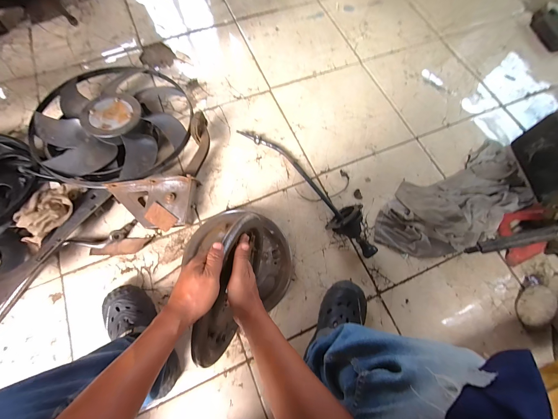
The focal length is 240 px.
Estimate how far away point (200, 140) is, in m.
0.732
